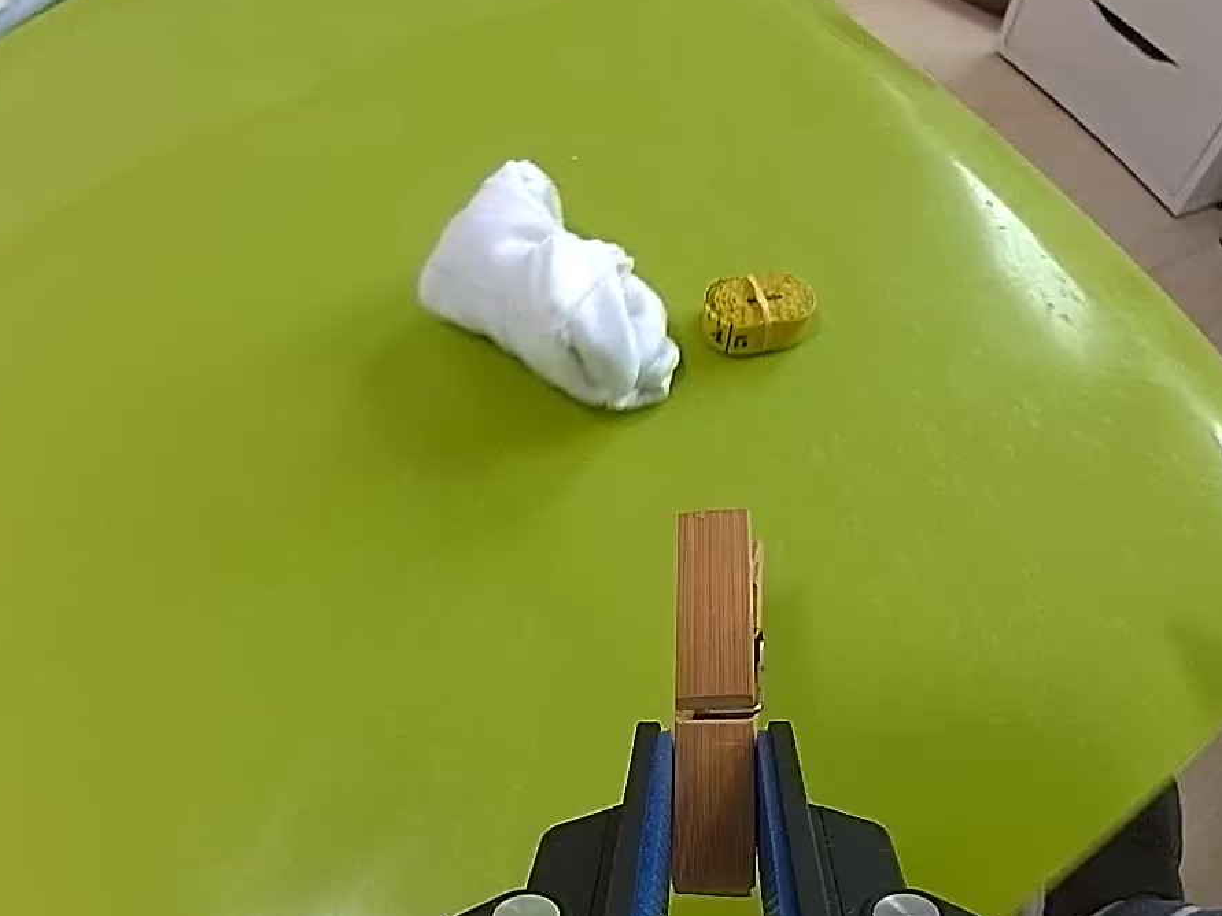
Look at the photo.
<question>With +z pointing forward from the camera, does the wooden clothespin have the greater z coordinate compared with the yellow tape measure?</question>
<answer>no</answer>
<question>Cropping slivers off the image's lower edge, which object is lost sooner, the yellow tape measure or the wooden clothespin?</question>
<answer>the wooden clothespin</answer>
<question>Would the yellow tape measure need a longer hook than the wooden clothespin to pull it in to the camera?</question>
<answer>yes</answer>
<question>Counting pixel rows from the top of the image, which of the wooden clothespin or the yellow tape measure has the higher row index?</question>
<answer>the wooden clothespin</answer>
